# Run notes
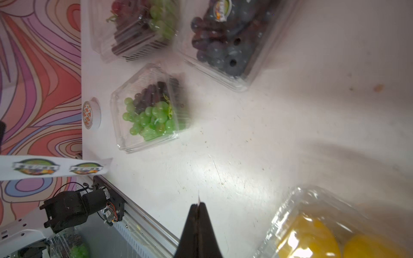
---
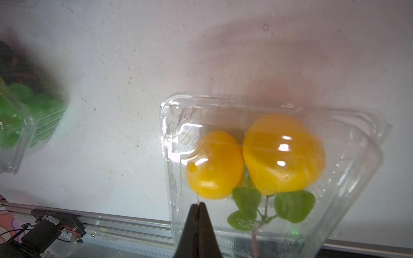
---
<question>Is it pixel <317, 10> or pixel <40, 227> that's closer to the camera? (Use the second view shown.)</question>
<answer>Pixel <317, 10></answer>
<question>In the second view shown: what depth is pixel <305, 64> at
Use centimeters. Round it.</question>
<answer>12 cm</answer>
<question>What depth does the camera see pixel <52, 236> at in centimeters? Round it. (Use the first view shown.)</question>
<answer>38 cm</answer>
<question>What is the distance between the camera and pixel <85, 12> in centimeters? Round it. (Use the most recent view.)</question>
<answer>15 cm</answer>
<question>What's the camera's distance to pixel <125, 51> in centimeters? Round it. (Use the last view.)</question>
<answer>16 cm</answer>
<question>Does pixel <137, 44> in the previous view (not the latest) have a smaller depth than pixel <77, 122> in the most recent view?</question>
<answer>No</answer>
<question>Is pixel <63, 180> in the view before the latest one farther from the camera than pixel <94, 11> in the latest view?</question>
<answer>Yes</answer>
